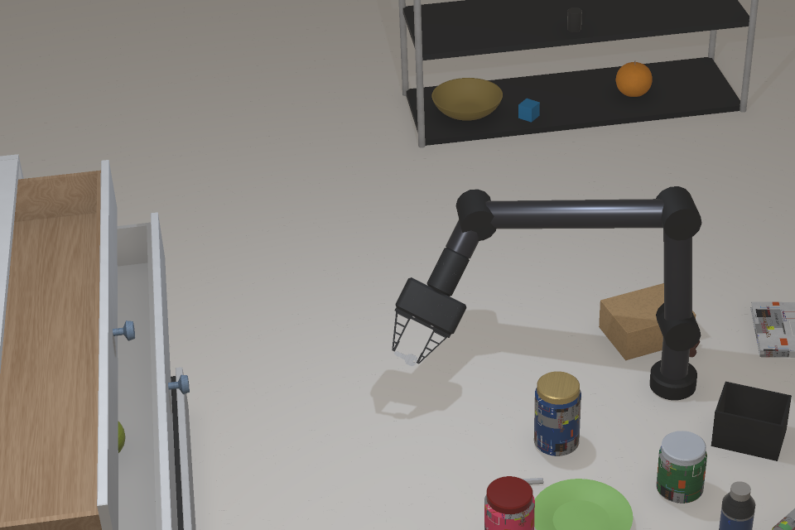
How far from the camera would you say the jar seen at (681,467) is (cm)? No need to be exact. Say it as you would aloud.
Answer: two hundred forty centimetres
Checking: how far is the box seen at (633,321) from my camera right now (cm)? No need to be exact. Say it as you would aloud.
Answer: two hundred seventy-two centimetres
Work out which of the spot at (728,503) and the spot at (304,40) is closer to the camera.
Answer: the spot at (728,503)
